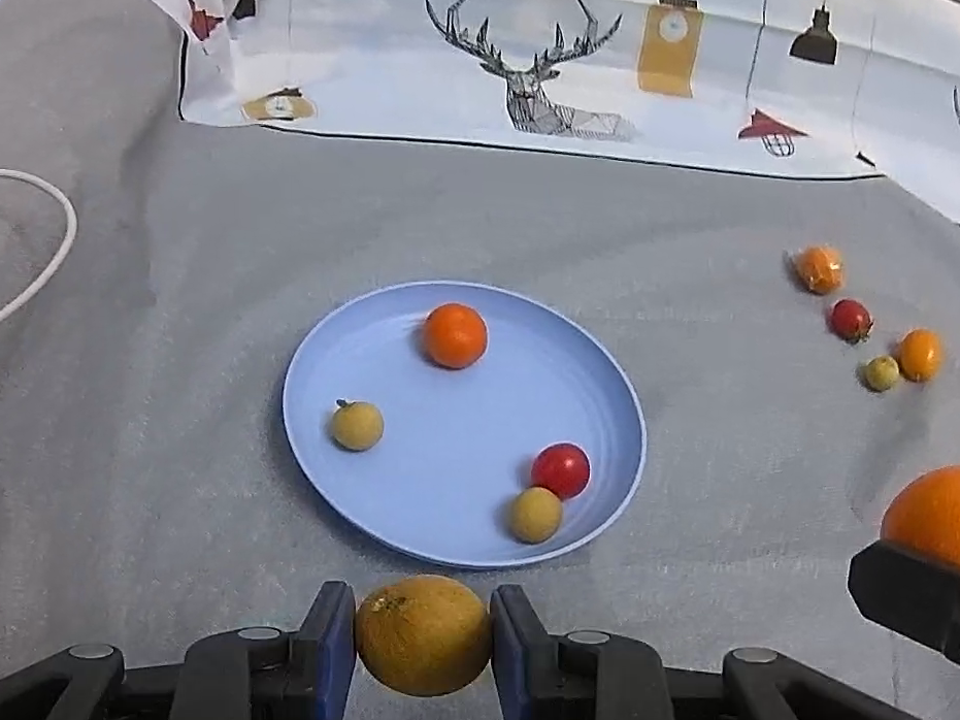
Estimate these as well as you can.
Question: Return the name of the smaller real object: the orange fruit at 455,333 or the blue plate at 346,367.
(A) the blue plate
(B) the orange fruit
Answer: (B)

Question: If the robot picked up the red tomato at 560,470, which horizontal direction would it need to carry it to reach the blue plate at 346,367?
(A) right
(B) left
Answer: (B)

Question: When the yellow-brown fruit at 424,635 is moved over to the blue plate at 346,367, does it end up farther from the camera or closer to it?
(A) farther
(B) closer
Answer: (A)

Question: In comparison to the yellow-brown fruit at 424,635, how is the orange fruit at 455,333 placed relative to the camera: closer or farther?
(A) closer
(B) farther
Answer: (B)

